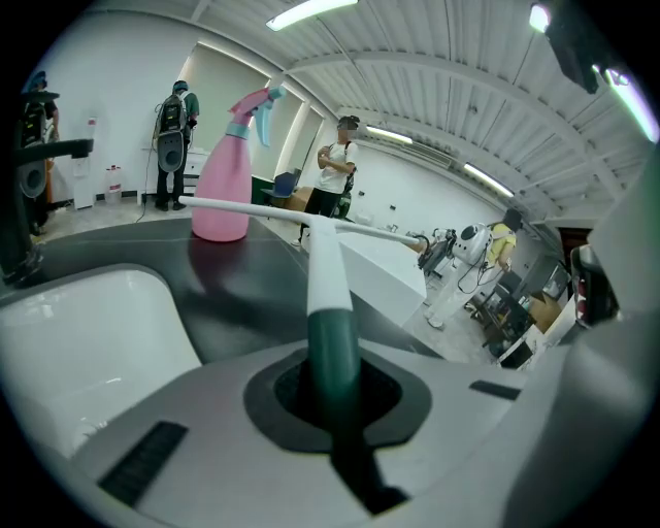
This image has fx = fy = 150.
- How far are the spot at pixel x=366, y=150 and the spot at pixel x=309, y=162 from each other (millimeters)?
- They're about 1816 millimeters apart.
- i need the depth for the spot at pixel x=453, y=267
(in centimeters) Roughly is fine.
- 361 centimeters.
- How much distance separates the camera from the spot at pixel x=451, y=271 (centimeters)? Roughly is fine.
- Its depth is about 358 centimeters.
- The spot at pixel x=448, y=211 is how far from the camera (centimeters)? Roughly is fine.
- About 347 centimeters.
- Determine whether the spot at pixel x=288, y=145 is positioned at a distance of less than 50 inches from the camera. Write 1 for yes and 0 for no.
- 0
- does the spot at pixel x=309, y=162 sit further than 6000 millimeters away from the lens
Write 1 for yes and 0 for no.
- 0
